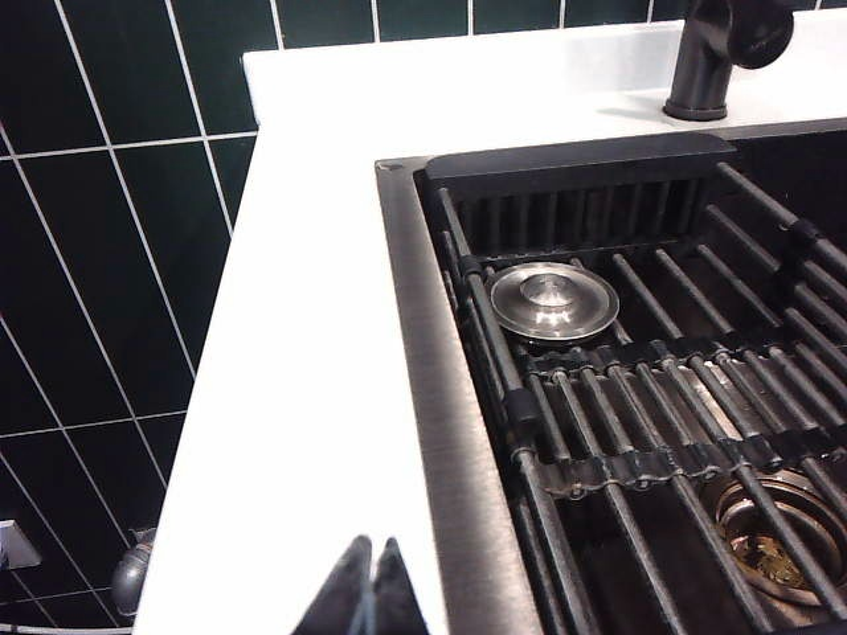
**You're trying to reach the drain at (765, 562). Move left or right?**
right

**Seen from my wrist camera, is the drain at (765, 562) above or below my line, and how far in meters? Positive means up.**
-0.28

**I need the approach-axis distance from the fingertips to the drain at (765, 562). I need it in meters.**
0.23

